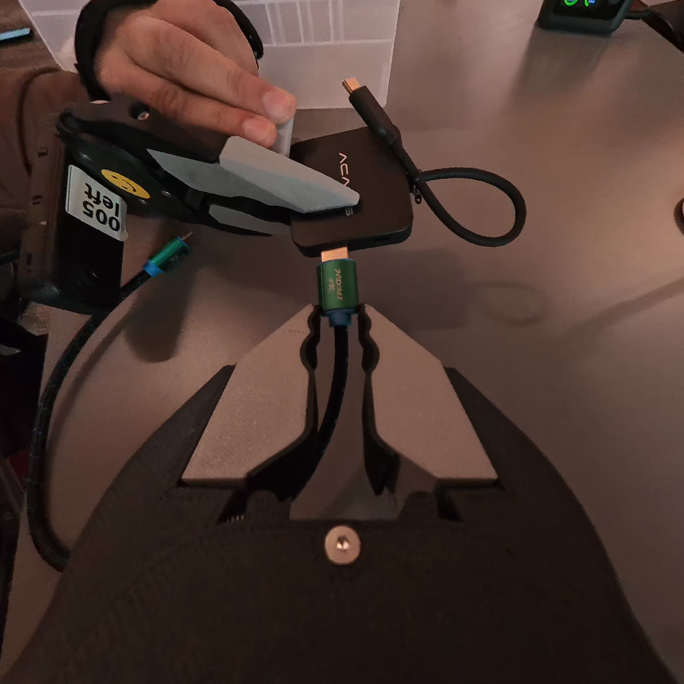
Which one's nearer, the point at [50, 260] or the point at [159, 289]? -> The point at [50, 260].
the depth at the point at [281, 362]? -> 9.7 centimeters.
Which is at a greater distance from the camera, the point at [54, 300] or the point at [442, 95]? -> The point at [442, 95].
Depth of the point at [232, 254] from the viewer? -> 23.0 centimeters.
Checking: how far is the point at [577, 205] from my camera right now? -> 22.6 centimeters.
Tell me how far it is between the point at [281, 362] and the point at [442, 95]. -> 32.3 centimeters.
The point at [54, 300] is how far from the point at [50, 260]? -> 2.1 centimeters.
